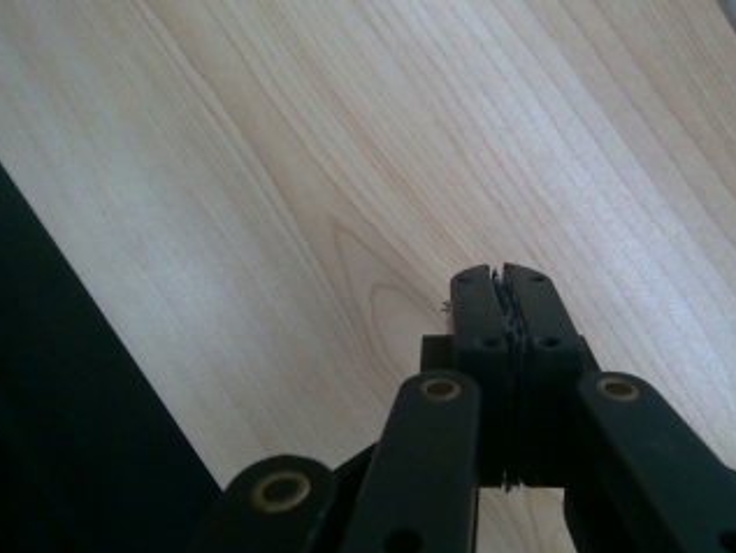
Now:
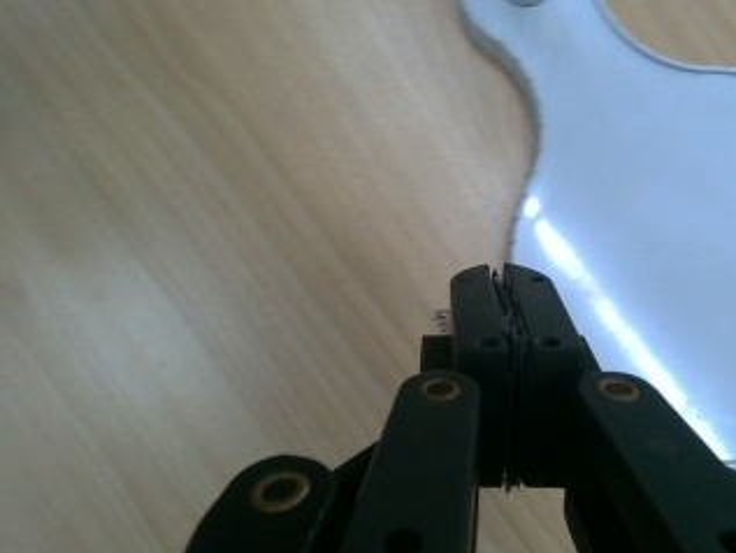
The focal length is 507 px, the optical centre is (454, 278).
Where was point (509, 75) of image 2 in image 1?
out of view
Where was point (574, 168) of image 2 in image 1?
out of view
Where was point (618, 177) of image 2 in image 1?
out of view
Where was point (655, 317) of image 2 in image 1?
out of view
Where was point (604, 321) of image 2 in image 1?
out of view
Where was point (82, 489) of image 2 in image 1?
[209, 157]
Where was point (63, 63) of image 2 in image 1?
out of view
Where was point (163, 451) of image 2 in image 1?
[300, 115]
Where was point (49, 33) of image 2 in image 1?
out of view
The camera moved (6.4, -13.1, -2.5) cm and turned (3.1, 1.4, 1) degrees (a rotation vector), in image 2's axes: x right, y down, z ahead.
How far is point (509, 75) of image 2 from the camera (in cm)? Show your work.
Match in image 1: out of view, so can't triangulate
Depth: about 22.9 cm
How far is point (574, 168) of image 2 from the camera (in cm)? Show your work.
Match in image 1: out of view, so can't triangulate
Depth: about 21.5 cm
